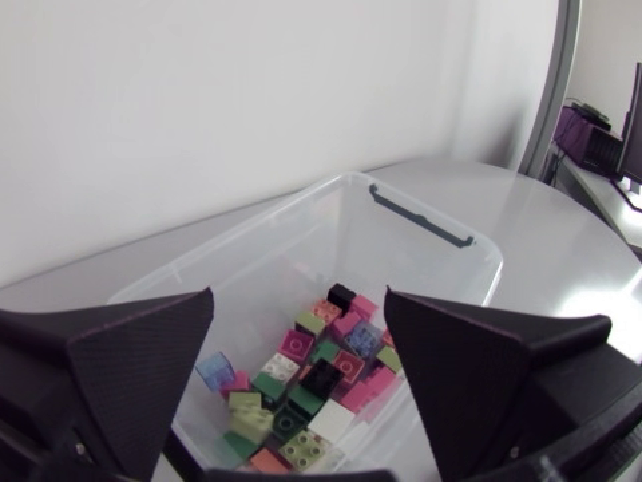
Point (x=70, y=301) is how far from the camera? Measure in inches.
About 13.6 in.
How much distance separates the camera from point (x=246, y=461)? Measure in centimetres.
About 22.0 cm.
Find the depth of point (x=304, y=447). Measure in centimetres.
About 23.0 cm.
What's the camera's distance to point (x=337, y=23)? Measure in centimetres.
About 42.8 cm.
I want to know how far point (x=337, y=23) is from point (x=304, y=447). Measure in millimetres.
About 599 mm.
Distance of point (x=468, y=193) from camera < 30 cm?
No.
